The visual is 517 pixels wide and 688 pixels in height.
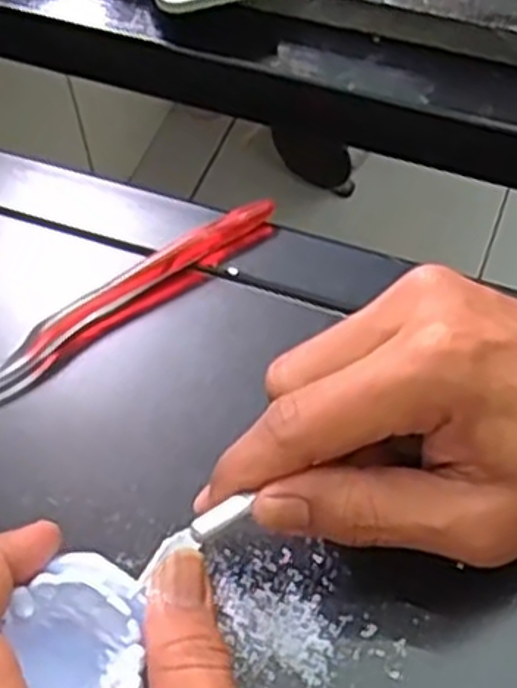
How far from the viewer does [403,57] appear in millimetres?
401

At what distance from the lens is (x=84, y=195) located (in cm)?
42.8

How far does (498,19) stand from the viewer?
0.38m

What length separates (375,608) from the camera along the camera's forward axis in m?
0.33

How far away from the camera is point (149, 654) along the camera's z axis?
0.871 feet

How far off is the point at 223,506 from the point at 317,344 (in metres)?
0.06

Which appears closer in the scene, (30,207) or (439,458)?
(439,458)

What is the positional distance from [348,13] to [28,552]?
25.6 cm

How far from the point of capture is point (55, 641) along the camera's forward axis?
281mm

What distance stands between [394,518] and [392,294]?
2.73 inches

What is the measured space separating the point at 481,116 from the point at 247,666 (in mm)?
225

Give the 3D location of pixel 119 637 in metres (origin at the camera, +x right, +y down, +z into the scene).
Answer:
(-0.039, 0.082, 0.271)

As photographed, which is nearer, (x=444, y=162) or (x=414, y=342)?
(x=414, y=342)

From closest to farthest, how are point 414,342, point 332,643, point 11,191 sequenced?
1. point 414,342
2. point 332,643
3. point 11,191

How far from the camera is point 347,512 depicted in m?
0.29

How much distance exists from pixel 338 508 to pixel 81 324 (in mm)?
152

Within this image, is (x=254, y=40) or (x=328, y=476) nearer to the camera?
(x=328, y=476)

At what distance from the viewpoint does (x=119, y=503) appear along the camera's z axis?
0.35 metres

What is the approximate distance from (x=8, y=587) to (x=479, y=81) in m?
0.27

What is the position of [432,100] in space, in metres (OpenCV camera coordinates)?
(0.070, -0.098, 0.381)

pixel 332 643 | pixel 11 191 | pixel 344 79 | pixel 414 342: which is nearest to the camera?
pixel 414 342

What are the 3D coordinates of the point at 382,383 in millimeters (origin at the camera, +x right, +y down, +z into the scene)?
(35, 11, 273)

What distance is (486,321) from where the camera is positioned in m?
0.29
